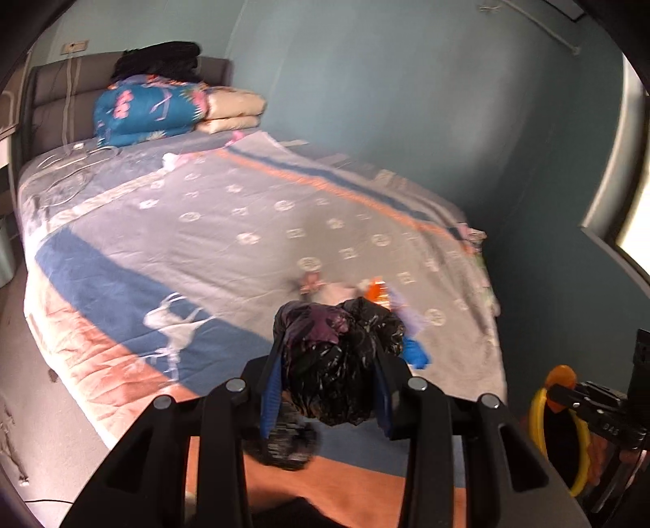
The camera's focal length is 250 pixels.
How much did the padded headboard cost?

I can't tell its price from the photo.

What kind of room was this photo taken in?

A bedroom

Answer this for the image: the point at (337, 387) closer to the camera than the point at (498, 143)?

Yes.

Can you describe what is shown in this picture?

A black gripper holds a crumpled black plastic bag over a bed with a grey, blue and orange patterned cover, with folded bedding by the headboard and blue-green walls behind.

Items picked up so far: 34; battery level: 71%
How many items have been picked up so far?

So far, 34 items have been picked up.

